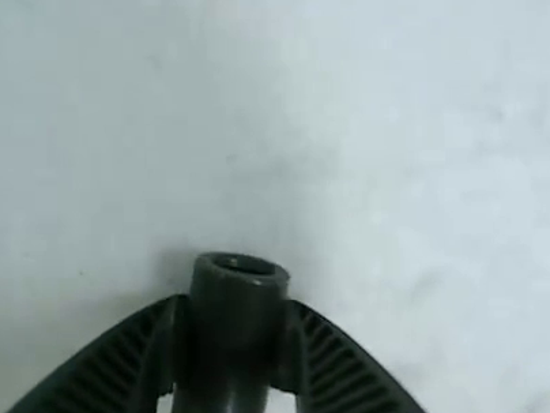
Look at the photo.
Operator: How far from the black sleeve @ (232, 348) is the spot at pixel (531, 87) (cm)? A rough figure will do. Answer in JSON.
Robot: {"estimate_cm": 8}
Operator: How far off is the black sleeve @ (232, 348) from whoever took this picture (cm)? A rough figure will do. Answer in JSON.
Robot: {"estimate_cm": 11}
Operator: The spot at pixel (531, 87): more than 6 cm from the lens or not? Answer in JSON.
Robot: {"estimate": true}
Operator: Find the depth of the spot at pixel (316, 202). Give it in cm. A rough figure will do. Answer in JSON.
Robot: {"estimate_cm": 13}
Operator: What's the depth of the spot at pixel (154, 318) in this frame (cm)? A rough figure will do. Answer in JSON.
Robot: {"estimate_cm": 12}
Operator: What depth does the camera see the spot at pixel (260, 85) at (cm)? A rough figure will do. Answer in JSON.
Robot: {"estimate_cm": 13}
